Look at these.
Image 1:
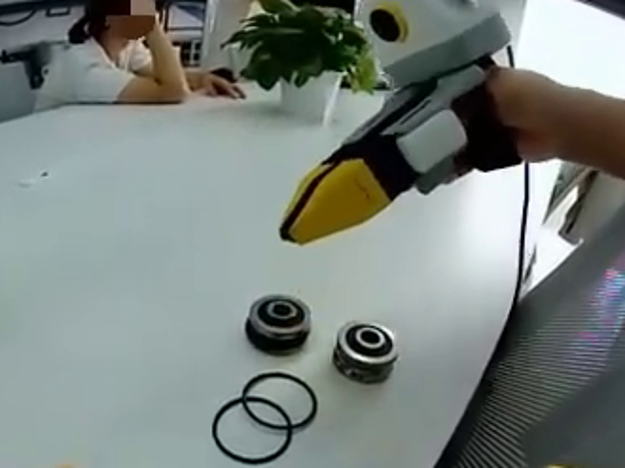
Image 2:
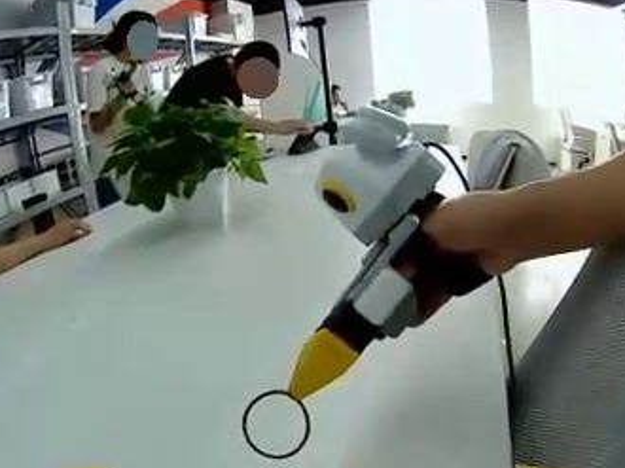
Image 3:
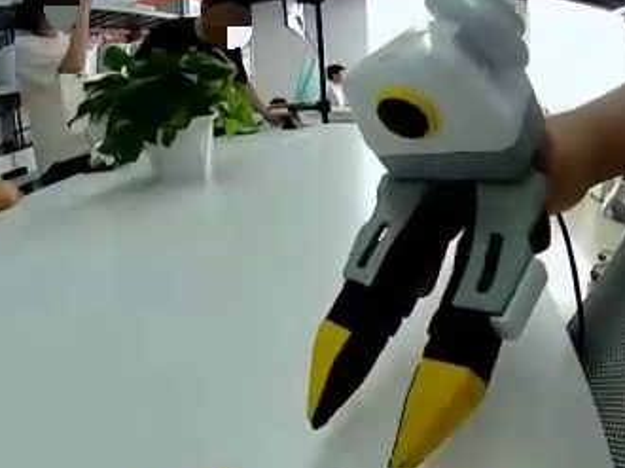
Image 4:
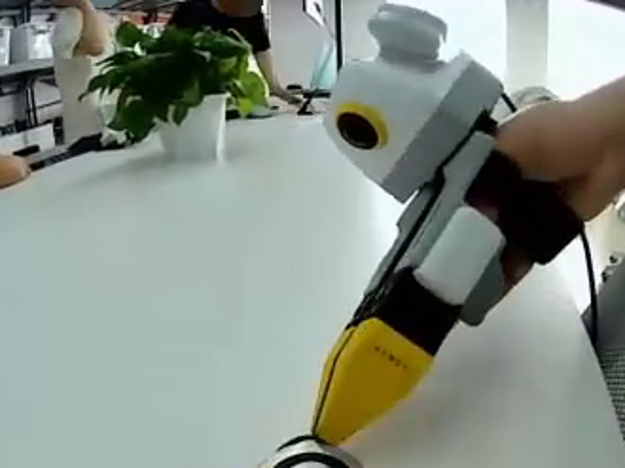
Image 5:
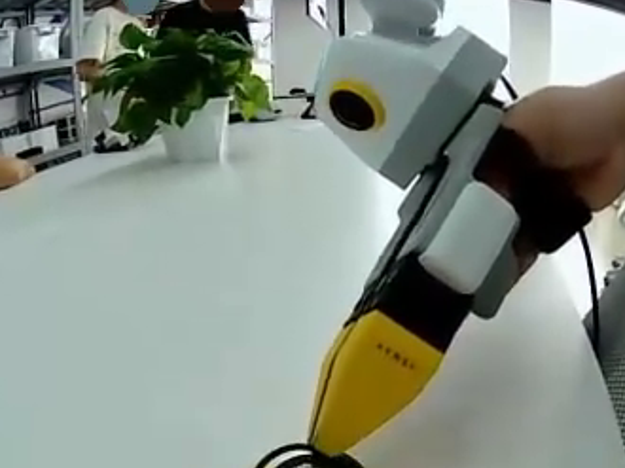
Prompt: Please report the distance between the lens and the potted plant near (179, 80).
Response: about 69.6 cm

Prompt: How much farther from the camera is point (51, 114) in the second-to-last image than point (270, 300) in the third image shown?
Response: 204.4 cm

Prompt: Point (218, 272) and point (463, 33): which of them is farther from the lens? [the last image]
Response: point (218, 272)

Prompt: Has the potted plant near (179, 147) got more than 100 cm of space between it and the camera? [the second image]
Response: no

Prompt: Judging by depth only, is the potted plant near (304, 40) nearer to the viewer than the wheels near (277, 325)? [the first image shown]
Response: no

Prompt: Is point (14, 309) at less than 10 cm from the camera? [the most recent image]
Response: no

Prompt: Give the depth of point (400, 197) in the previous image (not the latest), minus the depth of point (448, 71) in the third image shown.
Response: 7.6 cm

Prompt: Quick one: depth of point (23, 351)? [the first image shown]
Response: about 21.1 cm

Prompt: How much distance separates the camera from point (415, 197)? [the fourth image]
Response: about 20.3 cm

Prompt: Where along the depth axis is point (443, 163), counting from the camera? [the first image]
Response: about 20.0 cm

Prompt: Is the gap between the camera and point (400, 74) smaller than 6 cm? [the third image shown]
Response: no

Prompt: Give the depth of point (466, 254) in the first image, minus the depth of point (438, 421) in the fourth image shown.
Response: 26.7 cm

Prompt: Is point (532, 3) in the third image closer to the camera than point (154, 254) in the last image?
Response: no

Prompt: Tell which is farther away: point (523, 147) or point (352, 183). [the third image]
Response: point (352, 183)

